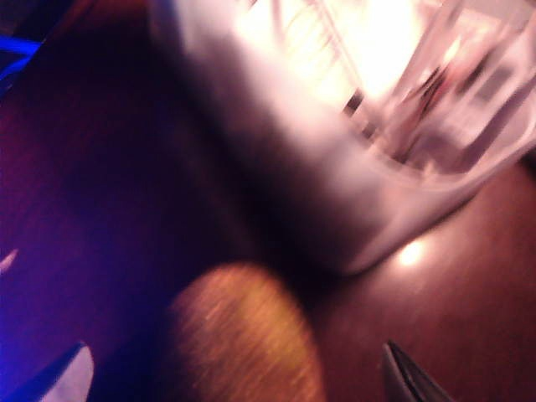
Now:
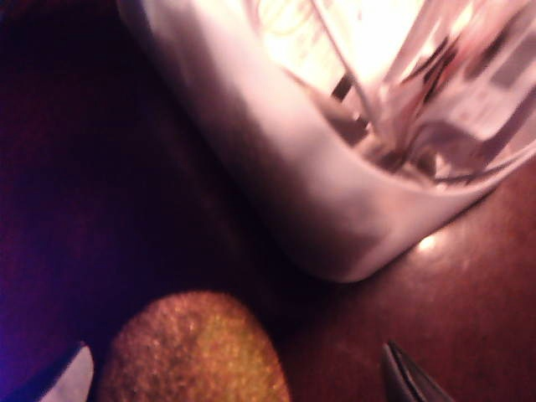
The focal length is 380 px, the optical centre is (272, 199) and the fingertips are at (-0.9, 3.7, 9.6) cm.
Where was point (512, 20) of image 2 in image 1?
[488, 55]
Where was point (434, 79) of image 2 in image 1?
[428, 100]
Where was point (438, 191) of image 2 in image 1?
[431, 186]
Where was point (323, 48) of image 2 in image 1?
[337, 72]
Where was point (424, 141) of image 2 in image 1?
[419, 148]
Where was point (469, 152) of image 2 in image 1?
[454, 158]
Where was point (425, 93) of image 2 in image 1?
[421, 110]
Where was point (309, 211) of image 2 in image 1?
[325, 204]
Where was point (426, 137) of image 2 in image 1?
[421, 145]
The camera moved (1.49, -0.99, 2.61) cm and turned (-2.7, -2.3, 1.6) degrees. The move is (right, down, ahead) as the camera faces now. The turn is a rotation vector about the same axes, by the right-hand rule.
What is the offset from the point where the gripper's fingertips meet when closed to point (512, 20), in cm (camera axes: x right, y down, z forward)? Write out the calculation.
Match in image 1: (488, 55)
Lens distortion: small
Corrected for the turn = (488, 55) rotated by (2.7, 2.3, -1.6) degrees = (509, 24)
Disparity in y = 24 - 20 = 4 px, too small to triangulate
Depth by eye ~ 9.5 cm
Right of the camera = (x - centre x) * depth / focal length = (512 - 272) * 9.5 / 380 = 6.0 cm
Down from the camera = (y - centre y) * depth / focal length = (20 - 199) * 9.5 / 380 = -4.5 cm
From the fingertips = (right, down, depth) - fingertips = (6.0, -4.5, 9.5) - (-0.9, 3.7, 9.6) = (6.9, -8.2, -0.1) cm
Between the fingers? no
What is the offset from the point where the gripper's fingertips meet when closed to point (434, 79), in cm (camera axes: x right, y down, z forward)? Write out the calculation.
Match in image 1: (428, 100)
Lens distortion: small
Corrected for the turn = (428, 100) rotated by (2.7, 2.3, -1.6) degrees = (445, 74)
Disparity in x = 445 - 434 = 11 px
Pixels from centre = 445 - 272 = 173 px
Depth = (focal length * move right - pixels from centre * move ahead) / disparity = (380 * 1.49 - 173 * 2.61) / 11 = (566.2 - 451.53) / 11 = 114.67 / 11 = 10.4 cm
Right of the camera = (x - centre x) * depth / focal length = (434 - 272) * 10.4 / 380 = 4.4 cm
Down from the camera = (y - centre y) * depth / focal length = (79 - 199) * 10.4 / 380 = -3.3 cm
From the fingertips = (right, down, depth) - fingertips = (4.4, -3.3, 10.4) - (-0.9, 3.7, 9.6) = (5.3, -7.0, 0.8) cm
Between the fingers? no
